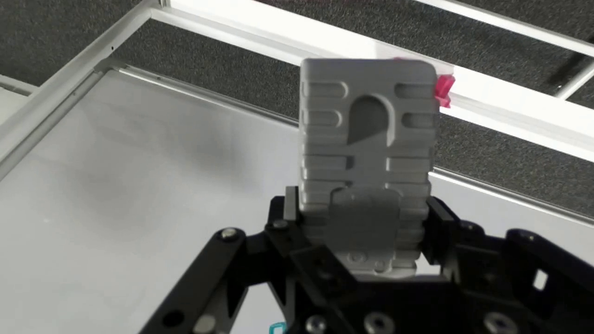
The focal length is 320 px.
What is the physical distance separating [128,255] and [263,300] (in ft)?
0.576

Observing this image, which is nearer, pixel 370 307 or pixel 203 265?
pixel 370 307

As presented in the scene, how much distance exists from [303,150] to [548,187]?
2.054 meters

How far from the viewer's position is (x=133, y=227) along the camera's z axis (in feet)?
1.341

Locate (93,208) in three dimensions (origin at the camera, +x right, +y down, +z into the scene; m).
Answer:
(-0.258, 0.055, 0.412)

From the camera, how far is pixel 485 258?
9.8cm

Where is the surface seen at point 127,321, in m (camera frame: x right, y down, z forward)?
(-0.184, 0.173, 0.355)

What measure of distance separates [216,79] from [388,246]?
5.640 feet

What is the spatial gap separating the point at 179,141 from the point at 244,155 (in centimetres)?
10.1

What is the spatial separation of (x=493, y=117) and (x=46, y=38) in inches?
89.82

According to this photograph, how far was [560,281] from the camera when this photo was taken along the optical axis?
3.90 inches

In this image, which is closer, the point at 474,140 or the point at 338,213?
the point at 338,213

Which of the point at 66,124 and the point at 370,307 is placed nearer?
the point at 370,307

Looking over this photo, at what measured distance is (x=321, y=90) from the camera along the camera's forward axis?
12.8cm

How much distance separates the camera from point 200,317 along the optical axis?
0.082 m

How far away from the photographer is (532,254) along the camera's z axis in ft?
0.353

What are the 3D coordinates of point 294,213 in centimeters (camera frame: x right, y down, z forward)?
(0.1, 2.0, 13.7)

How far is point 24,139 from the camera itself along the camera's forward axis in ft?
1.458

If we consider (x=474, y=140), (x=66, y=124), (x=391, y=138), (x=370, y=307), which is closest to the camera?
(x=370, y=307)

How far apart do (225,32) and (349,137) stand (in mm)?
621

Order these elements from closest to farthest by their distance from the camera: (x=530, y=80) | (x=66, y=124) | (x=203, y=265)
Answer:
(x=203, y=265)
(x=66, y=124)
(x=530, y=80)

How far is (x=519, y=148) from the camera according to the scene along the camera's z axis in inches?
60.63

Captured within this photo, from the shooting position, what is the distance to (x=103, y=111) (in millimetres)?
493
